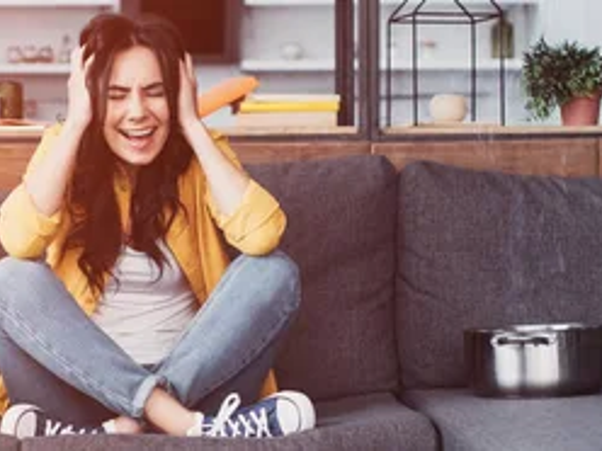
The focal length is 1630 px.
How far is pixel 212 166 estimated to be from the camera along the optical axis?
2.62 m

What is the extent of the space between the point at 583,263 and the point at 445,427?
598 millimetres

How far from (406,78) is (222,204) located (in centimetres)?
503

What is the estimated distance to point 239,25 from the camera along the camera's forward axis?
6991mm

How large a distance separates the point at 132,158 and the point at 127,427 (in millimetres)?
464

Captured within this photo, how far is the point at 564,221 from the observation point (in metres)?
3.03

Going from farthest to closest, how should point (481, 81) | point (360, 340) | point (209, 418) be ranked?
1. point (481, 81)
2. point (360, 340)
3. point (209, 418)

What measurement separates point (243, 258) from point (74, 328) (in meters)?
0.30

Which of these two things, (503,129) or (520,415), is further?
(503,129)

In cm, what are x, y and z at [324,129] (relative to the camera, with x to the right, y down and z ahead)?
(5, -19, 324)

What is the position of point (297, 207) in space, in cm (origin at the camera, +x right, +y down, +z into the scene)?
(-1, -3, 292)

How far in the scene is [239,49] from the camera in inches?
276

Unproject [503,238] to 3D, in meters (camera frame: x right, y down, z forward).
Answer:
(0.37, 0.02, 2.99)

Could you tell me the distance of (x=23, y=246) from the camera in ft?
8.39

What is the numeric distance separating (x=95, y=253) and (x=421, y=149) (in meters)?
0.85

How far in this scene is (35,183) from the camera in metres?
2.60

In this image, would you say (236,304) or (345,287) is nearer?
(236,304)

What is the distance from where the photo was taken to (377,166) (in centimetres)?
301

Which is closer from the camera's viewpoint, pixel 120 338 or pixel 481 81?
pixel 120 338

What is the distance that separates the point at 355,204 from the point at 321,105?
0.38 m

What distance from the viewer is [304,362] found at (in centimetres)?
287

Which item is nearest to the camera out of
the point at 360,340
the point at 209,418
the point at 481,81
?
the point at 209,418

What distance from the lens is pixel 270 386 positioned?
8.86 ft
